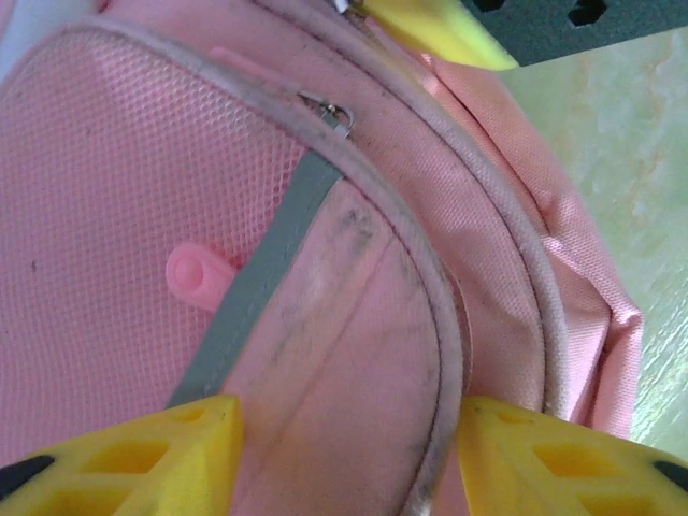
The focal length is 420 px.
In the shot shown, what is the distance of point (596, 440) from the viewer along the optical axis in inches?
2.75

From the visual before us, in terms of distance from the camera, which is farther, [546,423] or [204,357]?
[204,357]

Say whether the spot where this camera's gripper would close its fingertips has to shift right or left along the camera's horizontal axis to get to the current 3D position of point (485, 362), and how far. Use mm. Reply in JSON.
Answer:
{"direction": "right", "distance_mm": 32}

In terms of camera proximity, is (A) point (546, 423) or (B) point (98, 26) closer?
(A) point (546, 423)

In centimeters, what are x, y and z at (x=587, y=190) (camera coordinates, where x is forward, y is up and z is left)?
(19.7, 3.1, -11.5)

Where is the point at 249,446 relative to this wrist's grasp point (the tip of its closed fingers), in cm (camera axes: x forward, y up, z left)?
(0.1, -1.3, 2.3)

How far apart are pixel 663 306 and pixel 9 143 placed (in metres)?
0.252

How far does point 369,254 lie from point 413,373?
0.087 ft

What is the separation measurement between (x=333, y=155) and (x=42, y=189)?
8.0 cm

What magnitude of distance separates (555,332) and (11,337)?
14.0 centimetres

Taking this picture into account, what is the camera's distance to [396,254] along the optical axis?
88 mm

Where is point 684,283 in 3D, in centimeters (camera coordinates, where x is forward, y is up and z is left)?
(18.8, -1.1, -15.3)

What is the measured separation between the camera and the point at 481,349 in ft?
0.320

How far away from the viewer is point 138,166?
10.4 cm

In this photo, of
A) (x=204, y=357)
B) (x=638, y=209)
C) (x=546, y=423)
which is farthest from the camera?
(x=638, y=209)

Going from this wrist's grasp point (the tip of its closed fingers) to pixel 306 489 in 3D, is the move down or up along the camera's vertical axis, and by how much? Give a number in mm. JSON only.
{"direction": "down", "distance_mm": 23}

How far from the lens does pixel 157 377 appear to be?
10.5cm

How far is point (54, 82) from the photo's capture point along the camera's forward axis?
10.8 centimetres

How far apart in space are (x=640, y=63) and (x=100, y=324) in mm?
246

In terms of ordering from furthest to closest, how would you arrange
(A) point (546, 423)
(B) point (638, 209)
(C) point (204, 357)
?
(B) point (638, 209), (C) point (204, 357), (A) point (546, 423)

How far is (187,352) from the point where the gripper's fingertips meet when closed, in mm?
41

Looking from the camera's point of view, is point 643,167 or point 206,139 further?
point 643,167

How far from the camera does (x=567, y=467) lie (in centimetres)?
7.1

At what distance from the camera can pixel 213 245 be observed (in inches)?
4.00

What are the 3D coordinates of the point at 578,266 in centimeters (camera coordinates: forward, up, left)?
(11.4, -0.2, -6.4)

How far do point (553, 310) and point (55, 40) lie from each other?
0.139 metres

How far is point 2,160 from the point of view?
112 millimetres
